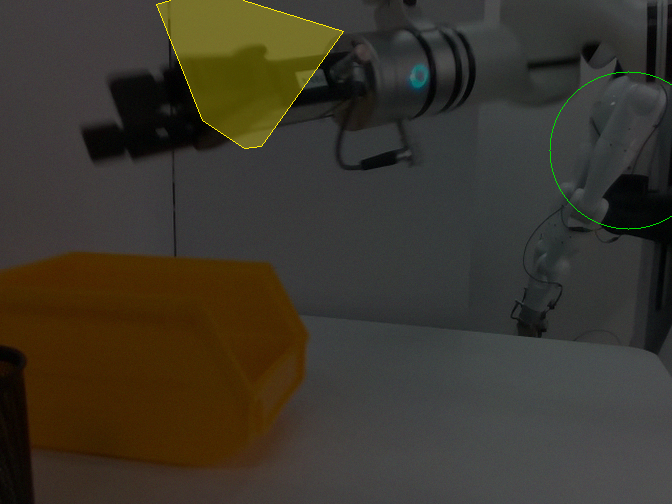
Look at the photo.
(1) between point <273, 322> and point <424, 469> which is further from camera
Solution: point <273, 322>
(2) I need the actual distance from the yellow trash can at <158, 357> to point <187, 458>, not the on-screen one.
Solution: about 73 mm
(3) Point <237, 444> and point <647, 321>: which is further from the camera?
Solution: point <647, 321>
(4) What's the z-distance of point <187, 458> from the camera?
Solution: about 427 mm
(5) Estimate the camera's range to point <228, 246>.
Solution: about 874 mm
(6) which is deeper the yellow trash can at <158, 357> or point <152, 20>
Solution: point <152, 20>
